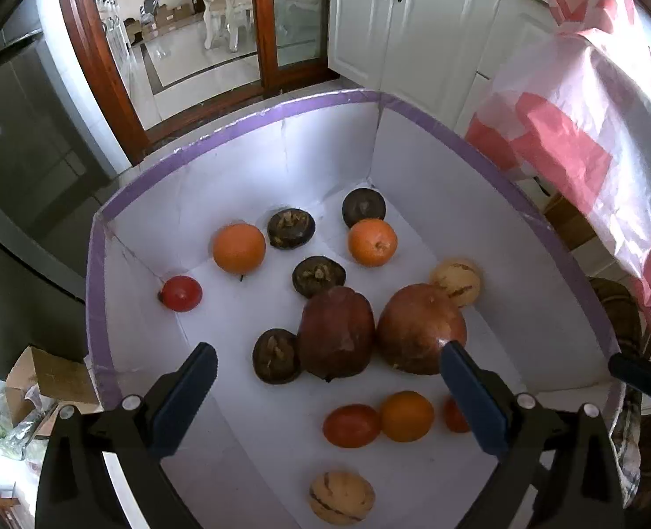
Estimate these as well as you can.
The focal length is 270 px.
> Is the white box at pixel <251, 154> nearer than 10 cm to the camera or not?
No
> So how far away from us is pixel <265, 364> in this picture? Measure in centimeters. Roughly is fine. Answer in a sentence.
Pixel <265, 364> is at a depth of 18 cm.
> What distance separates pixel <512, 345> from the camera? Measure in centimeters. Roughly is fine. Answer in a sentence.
Along the camera's viewing axis, pixel <512, 345> is 19 cm out.
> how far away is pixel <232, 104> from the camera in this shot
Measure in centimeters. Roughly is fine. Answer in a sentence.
Pixel <232, 104> sits 111 cm from the camera.
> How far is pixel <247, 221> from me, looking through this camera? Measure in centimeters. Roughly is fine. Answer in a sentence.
The distance from the camera to pixel <247, 221> is 24 cm.
